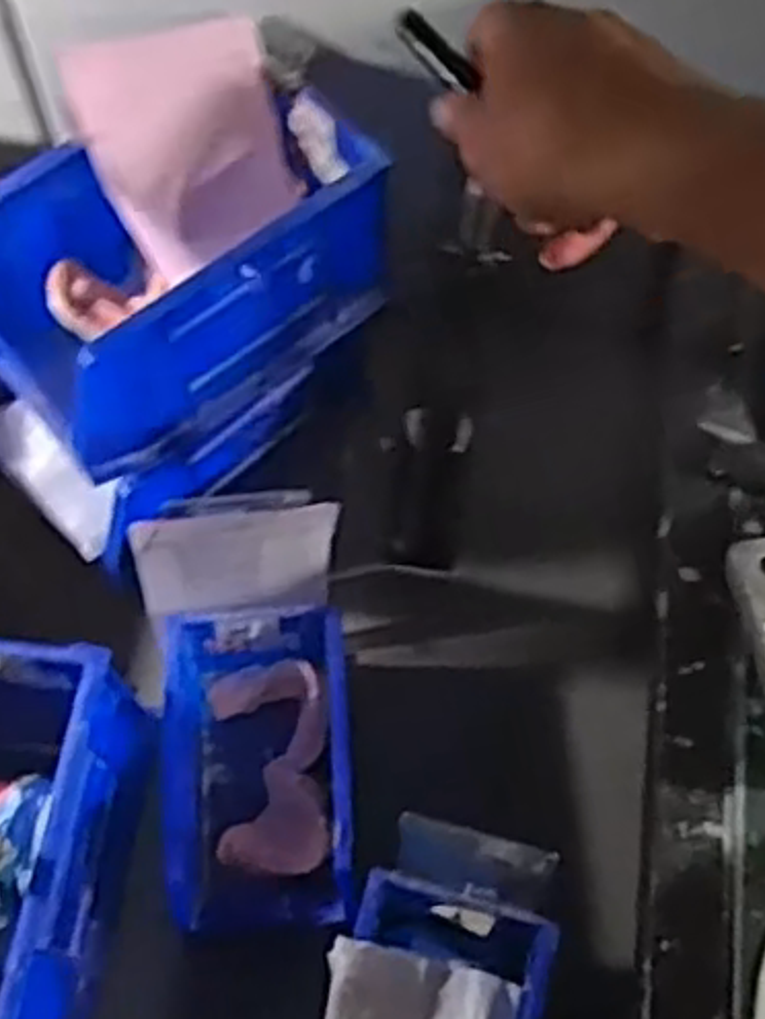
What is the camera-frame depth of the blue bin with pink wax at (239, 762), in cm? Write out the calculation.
Opposite edges: (246, 612), (264, 929)
Actual size across the view ≈ 18.3 cm
Apparent size = √((264 − 246)² + (929 − 612)²) = 318 px
Focal length ≈ 1210 px
Depth = focal length × actual size / apparent size = 1210 × 18.3 / 318 = 69.6 cm
